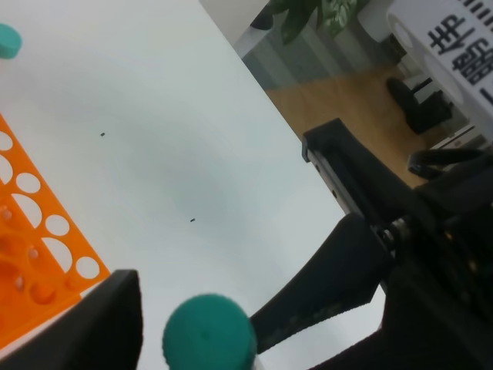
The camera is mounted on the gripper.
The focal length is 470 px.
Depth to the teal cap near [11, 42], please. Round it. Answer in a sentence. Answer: Relative to the camera, the teal cap near [11, 42] sits at a depth of 11 in.
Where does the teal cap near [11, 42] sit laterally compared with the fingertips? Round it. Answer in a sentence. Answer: Relative to the jaws, the side-to-side position of the teal cap near [11, 42] is 6 in to the left.
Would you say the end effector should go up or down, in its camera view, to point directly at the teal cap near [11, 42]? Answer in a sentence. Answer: For the fingers to point right at the teal cap near [11, 42], the wrist-cam view says move up.
